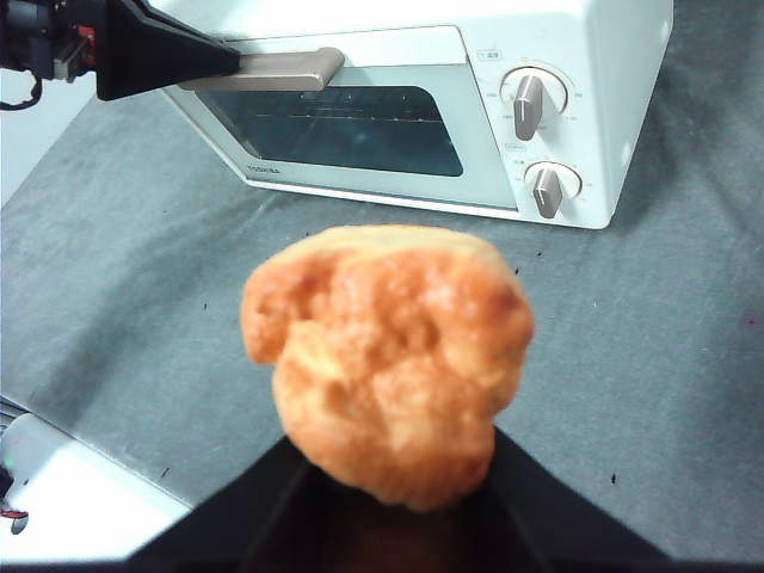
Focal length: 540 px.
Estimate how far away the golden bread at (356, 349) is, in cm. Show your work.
Real size: about 4.5 cm
Edges: (242, 318), (515, 393)
Size in the image = sqrt((515 - 242)^2 + (393 - 318)^2) = 283 px
Depth = focal length * real size / size in the image = 540 * 4.5 / 283 = 8.6 cm
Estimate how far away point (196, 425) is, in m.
0.460
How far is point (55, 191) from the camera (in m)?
0.757
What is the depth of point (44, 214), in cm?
73.6
